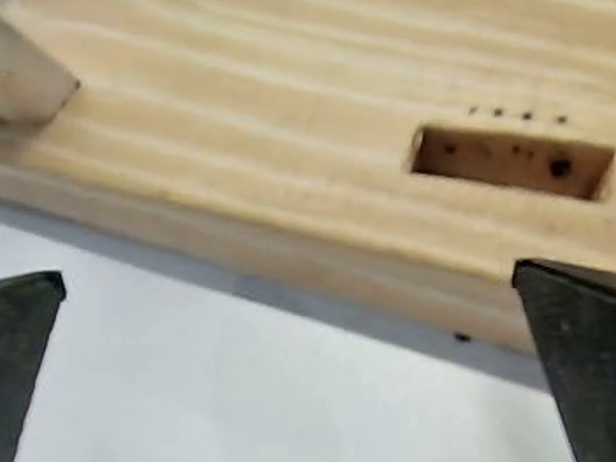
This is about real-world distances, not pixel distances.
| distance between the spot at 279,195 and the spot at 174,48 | 78 millimeters |
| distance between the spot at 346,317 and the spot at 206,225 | 46 millimeters |
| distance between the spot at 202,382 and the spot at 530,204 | 91 millimeters |
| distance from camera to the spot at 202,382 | 140 millimeters |
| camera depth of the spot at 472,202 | 126 millimeters |
